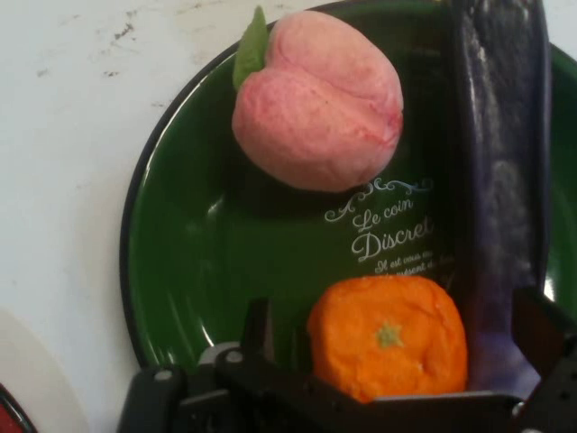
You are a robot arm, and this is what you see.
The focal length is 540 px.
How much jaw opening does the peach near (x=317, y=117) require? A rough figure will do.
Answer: A gripper closing on the peach near (x=317, y=117) needs an opening of about 6 cm.
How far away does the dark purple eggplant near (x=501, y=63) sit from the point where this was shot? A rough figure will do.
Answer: Measured from the camera, the dark purple eggplant near (x=501, y=63) is 21 cm away.
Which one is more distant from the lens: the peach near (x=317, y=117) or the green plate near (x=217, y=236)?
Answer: Of the peach near (x=317, y=117) and the green plate near (x=217, y=236), the one farther from the camera is the green plate.
